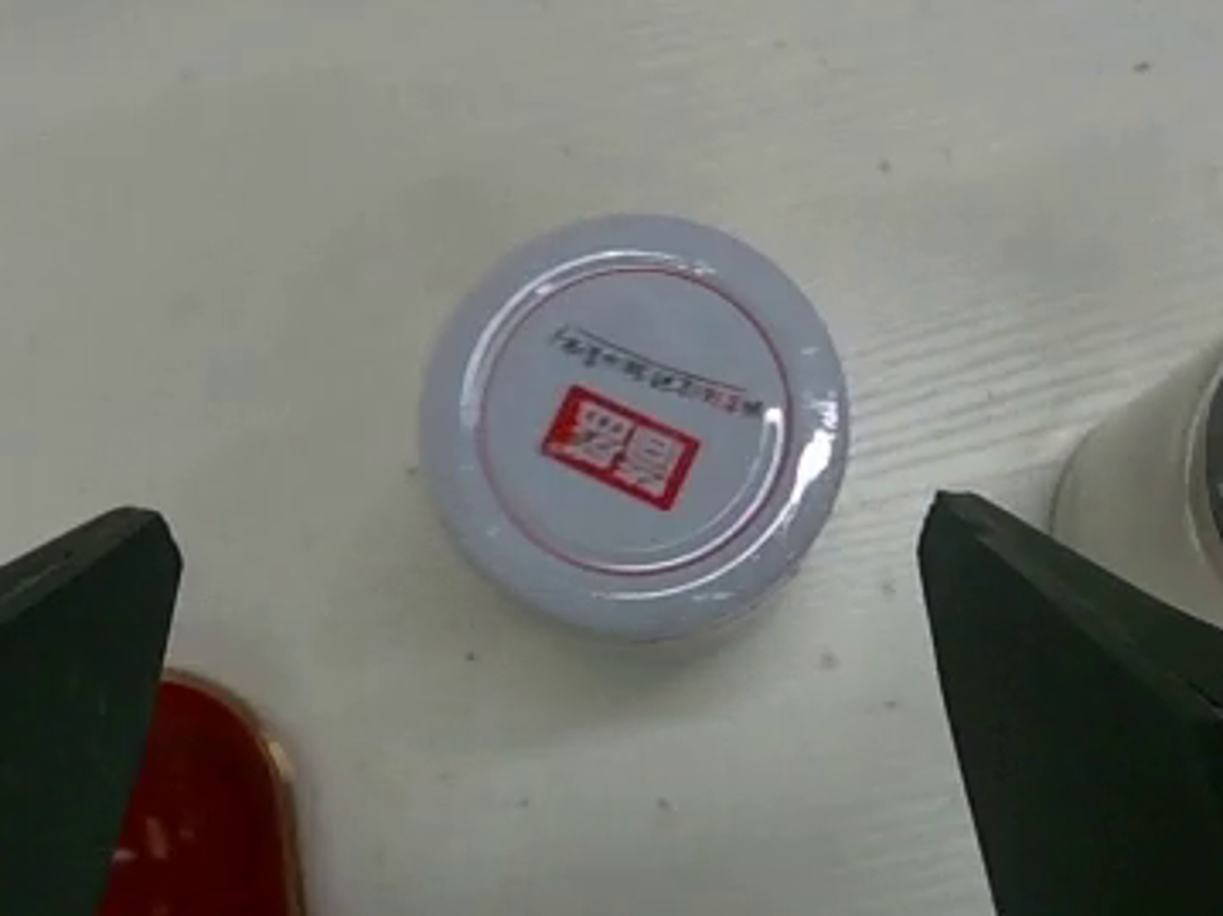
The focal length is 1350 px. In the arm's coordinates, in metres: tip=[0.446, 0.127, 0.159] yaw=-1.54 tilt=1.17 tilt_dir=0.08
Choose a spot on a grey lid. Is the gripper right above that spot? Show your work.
Grey lid: pixel (631, 423)
Spot straight below the gripper: (588, 577)
Gap right in the picture ≈ 0.007 m
Gap up in the picture ≈ 0.021 m
Picture right, in the arm's axes = (cos(yaw), sin(yaw)) = (cos(-1.54), sin(-1.54)) = (0.031, -1.000)
Picture up, in the arm's axes = (-sin(yaw), cos(yaw)) = (1.000, 0.031)
Move = gap right * picture right + gap up * picture up = 0.007 * (0.031, -1.000) + 0.021 * (1.000, 0.031) = (0.021, -0.006) m
Goal = tip + move = (0.446, 0.127) + (0.021, -0.006) = (0.467, 0.121) m
Length of the move = sqrt(0.021^2 + (-0.006)^2) = 0.022 m
Lined up (within 0.02 m)? 0.022 >= 0.02, so no
